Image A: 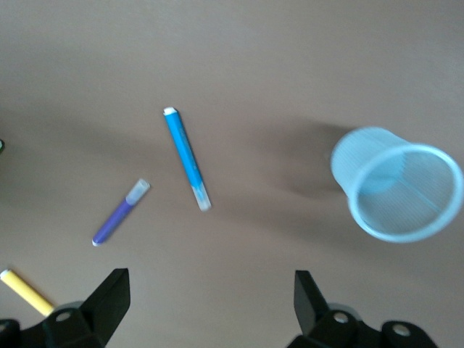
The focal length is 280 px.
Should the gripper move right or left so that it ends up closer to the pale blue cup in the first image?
Right.

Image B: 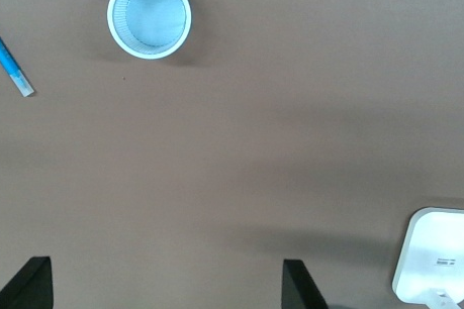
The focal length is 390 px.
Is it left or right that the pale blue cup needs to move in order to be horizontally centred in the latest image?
Right.

